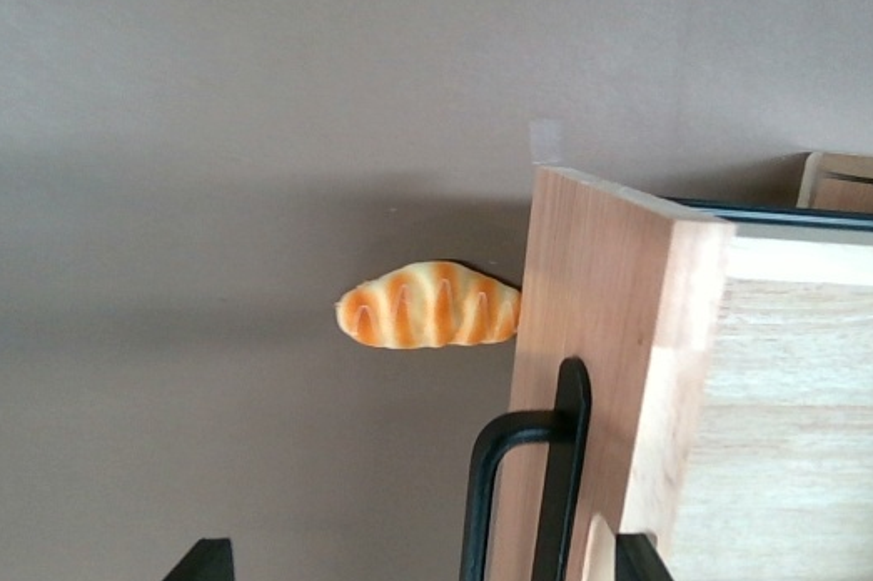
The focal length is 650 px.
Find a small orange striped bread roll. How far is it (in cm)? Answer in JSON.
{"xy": [426, 308], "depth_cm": 44.3}
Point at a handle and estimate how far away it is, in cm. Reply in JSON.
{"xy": [556, 533], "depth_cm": 22.0}
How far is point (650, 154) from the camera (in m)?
0.47
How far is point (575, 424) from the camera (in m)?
0.21
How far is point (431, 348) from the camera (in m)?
0.49
